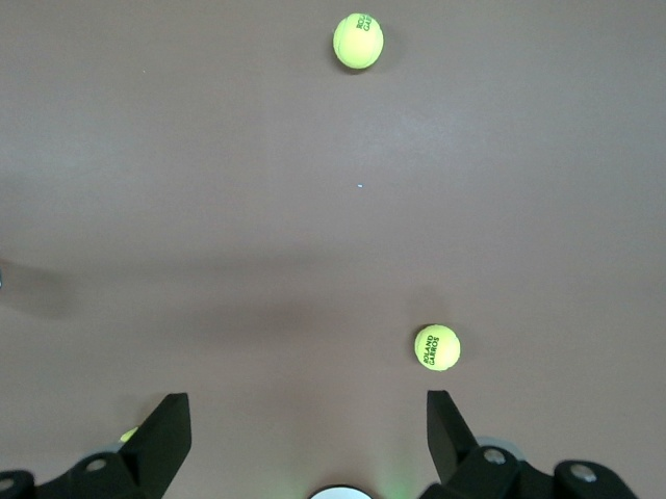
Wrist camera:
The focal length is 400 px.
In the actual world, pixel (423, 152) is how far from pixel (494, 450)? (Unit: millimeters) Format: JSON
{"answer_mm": 547}

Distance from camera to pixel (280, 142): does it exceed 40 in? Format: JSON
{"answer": false}

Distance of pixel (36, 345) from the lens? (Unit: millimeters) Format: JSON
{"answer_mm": 674}

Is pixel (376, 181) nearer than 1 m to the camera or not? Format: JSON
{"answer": true}

